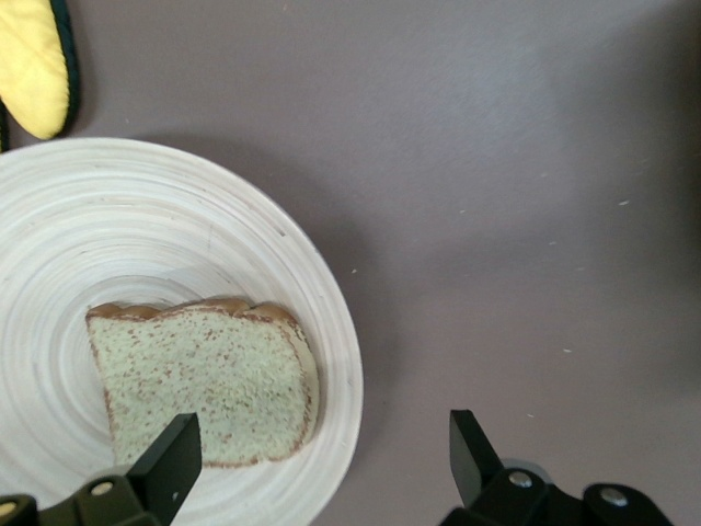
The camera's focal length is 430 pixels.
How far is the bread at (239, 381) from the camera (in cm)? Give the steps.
True span ≈ 14.4 cm
Edges: (105, 387), (318, 379)
Span in the image = sqrt((318 - 105)^2 + (387 - 379)^2) = 213 px
Distance from the camera = focal length * true span / span in the image = 430 * 14.4 / 213 = 29.1 cm
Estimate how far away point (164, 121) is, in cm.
27.7
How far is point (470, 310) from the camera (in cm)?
30.0
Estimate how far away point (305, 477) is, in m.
0.282
